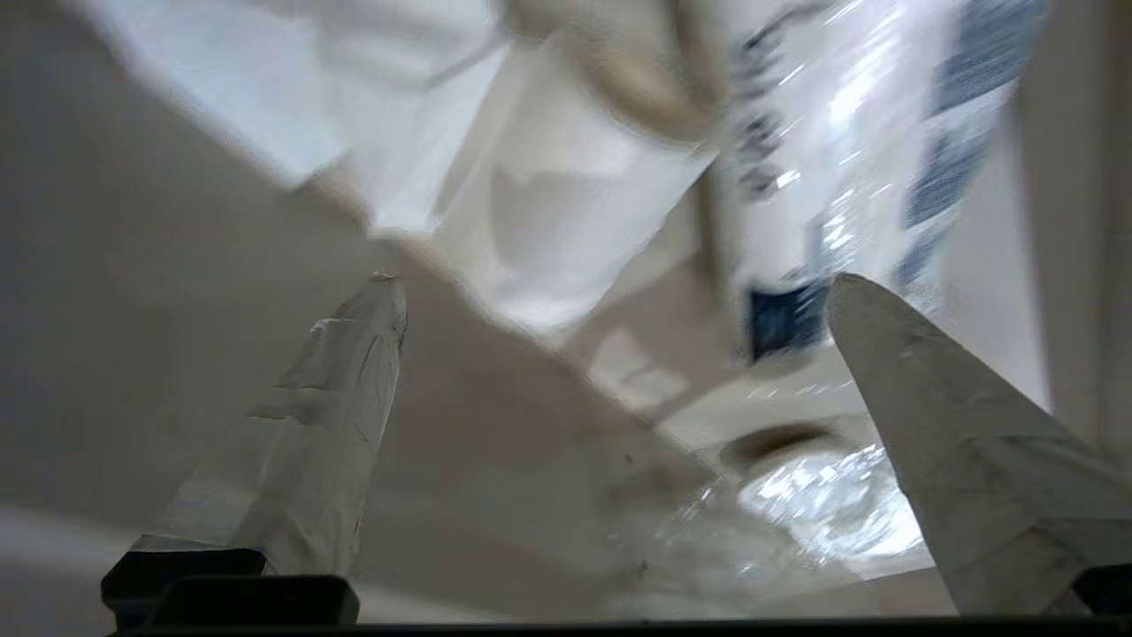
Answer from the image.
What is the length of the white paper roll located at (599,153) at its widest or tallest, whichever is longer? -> approx. 11.0 centimeters
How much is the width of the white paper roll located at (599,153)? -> approx. 6.6 centimeters
